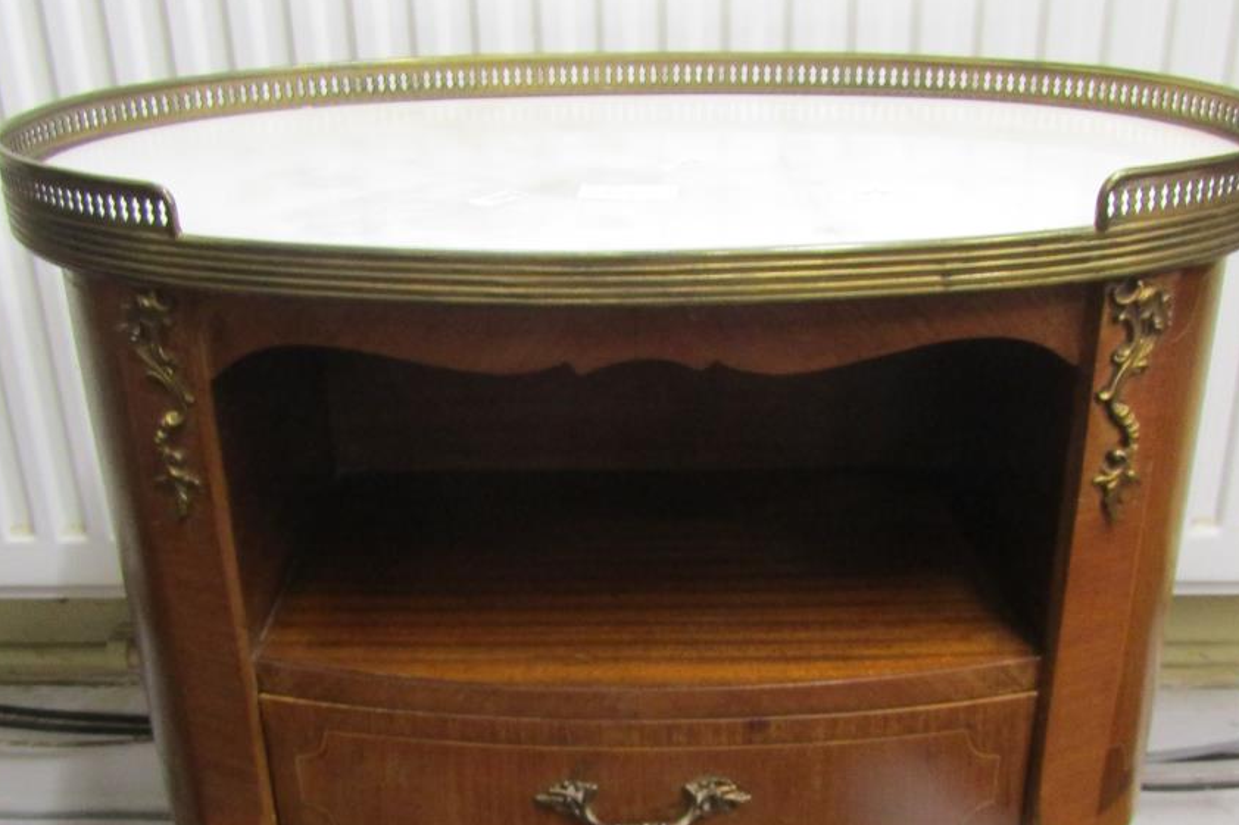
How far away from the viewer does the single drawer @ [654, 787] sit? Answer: Somewhere near 31.6 in.
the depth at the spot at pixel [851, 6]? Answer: 41.8 in, roughly.
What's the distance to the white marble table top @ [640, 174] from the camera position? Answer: 33.4 in, roughly.
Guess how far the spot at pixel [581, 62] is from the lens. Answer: Close to 41.0 in.
